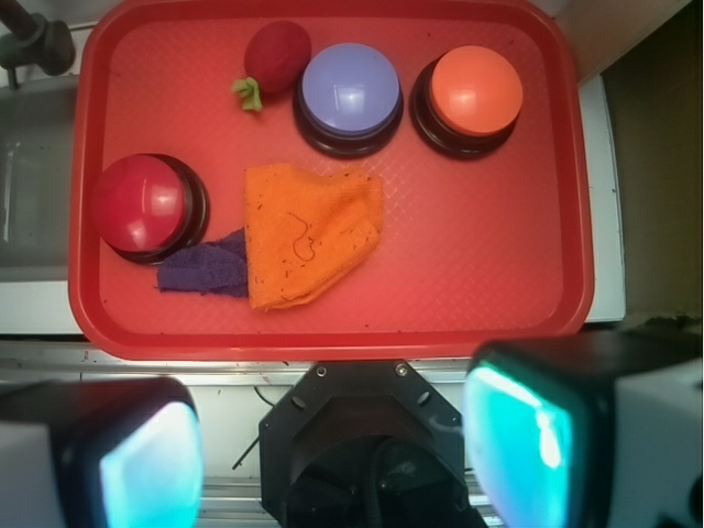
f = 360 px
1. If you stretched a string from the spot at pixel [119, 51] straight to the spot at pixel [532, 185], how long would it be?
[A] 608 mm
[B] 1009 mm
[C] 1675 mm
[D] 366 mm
D
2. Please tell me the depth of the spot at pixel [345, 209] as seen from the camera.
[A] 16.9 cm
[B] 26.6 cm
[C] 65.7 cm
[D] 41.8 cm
B
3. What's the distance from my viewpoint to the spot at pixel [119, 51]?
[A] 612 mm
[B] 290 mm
B
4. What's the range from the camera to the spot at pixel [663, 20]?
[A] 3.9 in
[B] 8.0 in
B
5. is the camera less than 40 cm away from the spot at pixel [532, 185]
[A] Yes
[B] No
A
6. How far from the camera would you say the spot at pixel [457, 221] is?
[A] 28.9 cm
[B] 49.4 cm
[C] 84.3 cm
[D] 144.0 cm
A
